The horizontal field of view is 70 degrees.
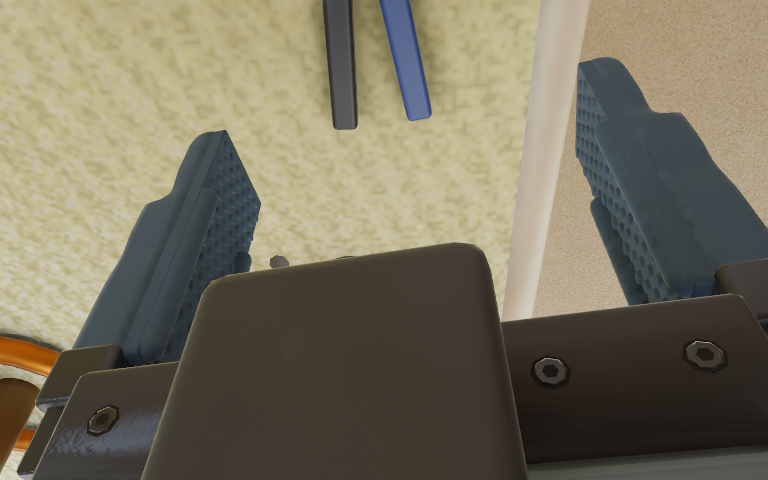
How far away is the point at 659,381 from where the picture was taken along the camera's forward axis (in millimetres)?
64

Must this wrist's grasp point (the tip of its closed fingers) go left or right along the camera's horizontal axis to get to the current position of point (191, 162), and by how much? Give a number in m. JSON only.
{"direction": "left", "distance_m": 0.055}

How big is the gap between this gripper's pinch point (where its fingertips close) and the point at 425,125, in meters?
0.077

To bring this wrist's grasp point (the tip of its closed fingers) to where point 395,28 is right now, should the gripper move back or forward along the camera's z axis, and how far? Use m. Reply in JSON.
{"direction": "forward", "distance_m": 0.035}

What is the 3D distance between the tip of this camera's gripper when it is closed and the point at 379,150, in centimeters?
8.3

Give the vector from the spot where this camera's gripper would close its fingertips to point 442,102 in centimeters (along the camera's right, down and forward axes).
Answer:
(1.8, -2.7, 6.6)

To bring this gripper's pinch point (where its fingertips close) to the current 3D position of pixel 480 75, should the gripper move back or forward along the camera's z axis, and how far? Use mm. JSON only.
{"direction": "forward", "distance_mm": 58}

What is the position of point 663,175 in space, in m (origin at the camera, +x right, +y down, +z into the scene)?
(0.052, -0.012, 0.102)

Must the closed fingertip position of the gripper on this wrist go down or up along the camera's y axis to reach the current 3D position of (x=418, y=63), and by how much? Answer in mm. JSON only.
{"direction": "up", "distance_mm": 36}

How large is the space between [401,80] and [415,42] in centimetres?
1.5

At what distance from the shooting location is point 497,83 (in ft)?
0.707

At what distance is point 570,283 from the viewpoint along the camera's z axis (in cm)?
138.0

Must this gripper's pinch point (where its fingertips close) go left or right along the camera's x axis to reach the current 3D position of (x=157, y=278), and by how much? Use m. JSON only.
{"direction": "left", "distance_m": 0.052}

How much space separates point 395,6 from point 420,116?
1.71 inches

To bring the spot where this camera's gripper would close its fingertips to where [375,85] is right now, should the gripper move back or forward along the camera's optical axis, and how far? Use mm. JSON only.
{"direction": "forward", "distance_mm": 61}

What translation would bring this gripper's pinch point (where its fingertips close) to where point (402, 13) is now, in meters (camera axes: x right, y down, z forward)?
(0.001, -0.049, 0.032)

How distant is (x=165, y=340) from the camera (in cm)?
10.4

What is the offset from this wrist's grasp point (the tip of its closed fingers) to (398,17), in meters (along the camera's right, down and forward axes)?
(0.000, -0.048, 0.033)

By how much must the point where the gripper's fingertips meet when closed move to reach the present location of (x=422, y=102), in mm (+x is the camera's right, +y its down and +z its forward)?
(9, -24, 55)
